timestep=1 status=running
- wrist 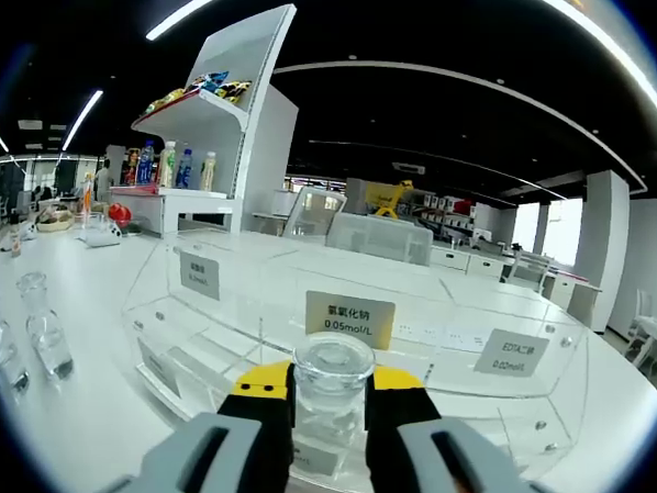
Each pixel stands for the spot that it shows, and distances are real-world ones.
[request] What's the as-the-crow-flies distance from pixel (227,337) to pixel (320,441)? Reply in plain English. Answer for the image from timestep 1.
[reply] Around 9.0 cm, point to point.
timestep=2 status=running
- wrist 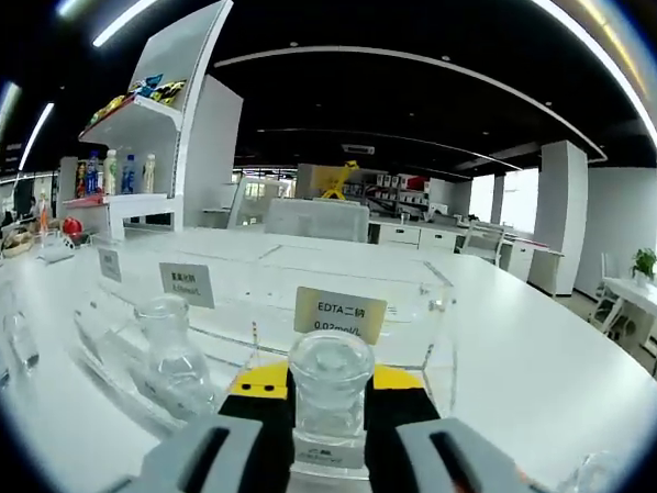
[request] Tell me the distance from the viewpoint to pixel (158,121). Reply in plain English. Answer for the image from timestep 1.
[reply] It's about 77.6 cm away.
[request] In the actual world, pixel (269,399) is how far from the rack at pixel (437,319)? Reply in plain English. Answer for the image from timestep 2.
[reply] About 11.3 cm.
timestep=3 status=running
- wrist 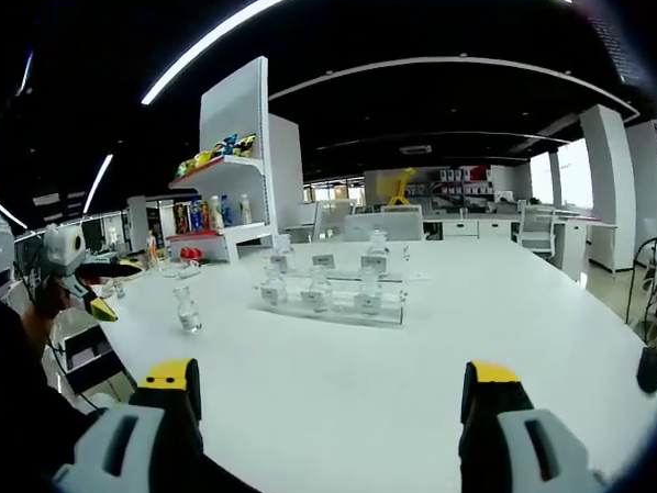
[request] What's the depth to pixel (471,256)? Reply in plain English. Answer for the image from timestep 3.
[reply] About 76.0 cm from the camera.
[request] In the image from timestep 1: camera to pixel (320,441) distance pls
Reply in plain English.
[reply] About 8.5 cm.
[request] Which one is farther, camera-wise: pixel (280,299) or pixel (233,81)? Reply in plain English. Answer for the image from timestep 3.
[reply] It would be pixel (233,81).
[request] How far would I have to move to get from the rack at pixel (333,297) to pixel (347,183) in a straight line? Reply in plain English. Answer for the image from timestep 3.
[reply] 563.2 cm
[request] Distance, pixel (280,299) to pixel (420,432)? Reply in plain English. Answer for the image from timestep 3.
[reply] About 38.9 cm.
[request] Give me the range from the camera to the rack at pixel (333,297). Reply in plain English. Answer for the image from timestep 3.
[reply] About 44.6 cm from the camera.
